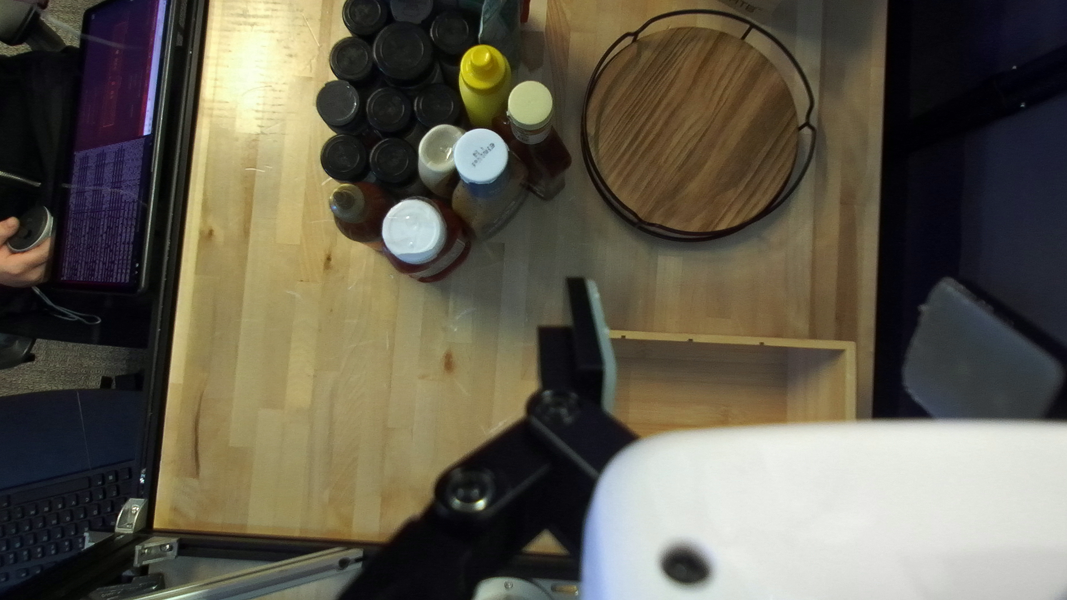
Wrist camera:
Tell me how wide the white lid seen at 413,225 is.

~55 millimetres.

Which is farther from the spot the photo was taken from, the yellow bottle or the narrow wooden box?

The narrow wooden box.

